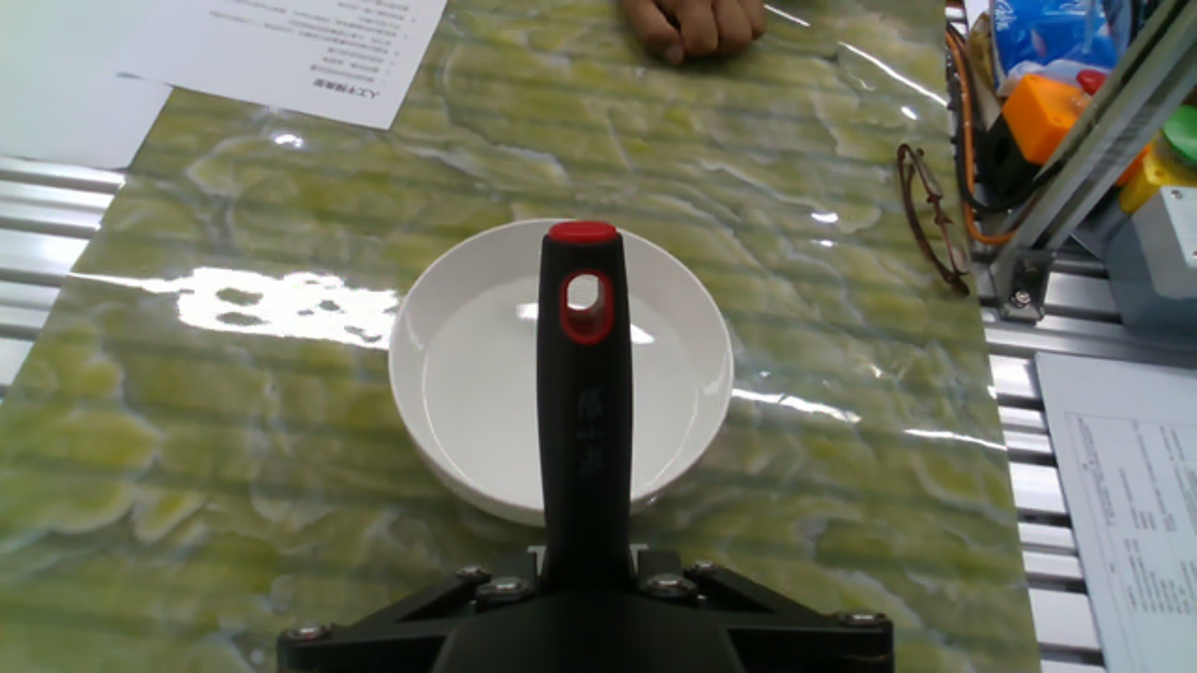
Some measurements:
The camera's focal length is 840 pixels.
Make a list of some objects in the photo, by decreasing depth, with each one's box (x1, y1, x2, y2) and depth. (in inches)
eyeglasses: [896, 144, 969, 295], 26.3 in
white paper sheet: [122, 0, 445, 129], 26.3 in
white paper sheet: [0, 0, 170, 168], 24.3 in
orange plastic object: [1002, 75, 1085, 166], 23.8 in
white paper sheet: [1036, 353, 1197, 673], 21.7 in
white bowl: [389, 221, 733, 525], 19.6 in

